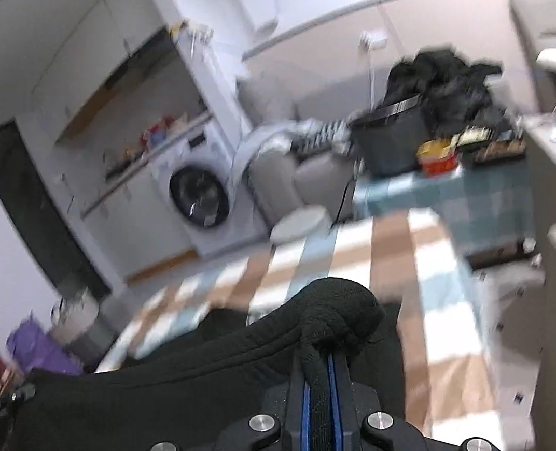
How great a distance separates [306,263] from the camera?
521 millimetres

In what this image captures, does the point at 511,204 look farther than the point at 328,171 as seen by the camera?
No

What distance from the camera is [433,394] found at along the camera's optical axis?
0.692 ft

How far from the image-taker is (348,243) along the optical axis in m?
0.513

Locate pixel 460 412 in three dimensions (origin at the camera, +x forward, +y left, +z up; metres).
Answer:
(0.183, -0.139, -0.140)

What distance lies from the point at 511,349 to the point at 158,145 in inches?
92.98

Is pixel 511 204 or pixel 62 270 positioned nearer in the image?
pixel 511 204

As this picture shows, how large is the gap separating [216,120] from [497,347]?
75.12 inches

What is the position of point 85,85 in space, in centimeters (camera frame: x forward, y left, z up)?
(226.9, 173.3, 132.9)

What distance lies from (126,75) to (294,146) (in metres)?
1.746

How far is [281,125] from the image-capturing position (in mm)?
1753

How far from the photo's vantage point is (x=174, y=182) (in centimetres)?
217.8

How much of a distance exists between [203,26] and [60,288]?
2.679m

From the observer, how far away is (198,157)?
6.727ft

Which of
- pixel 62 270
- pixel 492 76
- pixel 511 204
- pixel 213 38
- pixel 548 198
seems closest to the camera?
pixel 548 198

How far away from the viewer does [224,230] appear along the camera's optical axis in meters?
2.259

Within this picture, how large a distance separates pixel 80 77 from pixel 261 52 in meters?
1.635

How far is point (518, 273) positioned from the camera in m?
0.782

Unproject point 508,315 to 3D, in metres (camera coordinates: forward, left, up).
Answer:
(0.680, -0.629, -0.223)

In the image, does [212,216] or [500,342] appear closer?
[500,342]

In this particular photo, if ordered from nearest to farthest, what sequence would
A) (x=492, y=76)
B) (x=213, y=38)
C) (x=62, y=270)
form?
(x=492, y=76)
(x=213, y=38)
(x=62, y=270)

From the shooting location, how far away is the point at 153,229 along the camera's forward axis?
2.625 metres

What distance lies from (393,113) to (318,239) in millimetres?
547
